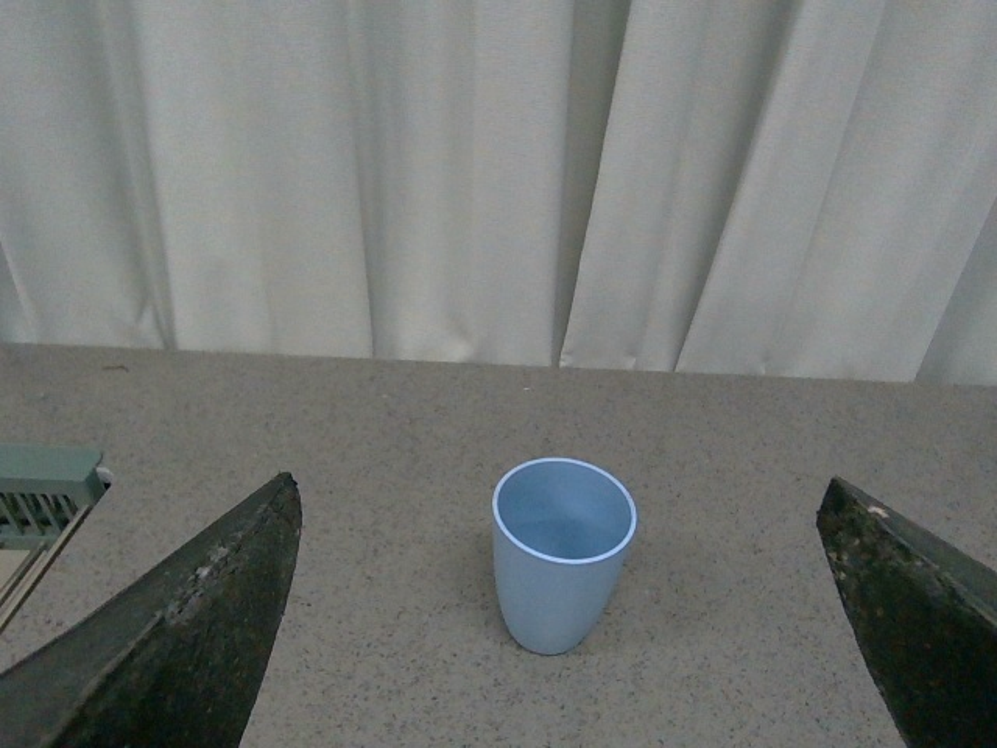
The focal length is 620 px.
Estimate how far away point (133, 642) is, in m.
0.063
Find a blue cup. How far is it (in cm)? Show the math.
Location: (563, 513)
Opposite edges: (564, 458), (564, 650)
Size in the image = 650 − 458 = 192 px
Real size ≈ 11.4 cm
Depth = focal length × real size ÷ size in the image = 620 × 11.4 ÷ 192 = 36.8 cm
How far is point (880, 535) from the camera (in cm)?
8.5
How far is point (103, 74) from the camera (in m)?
0.529
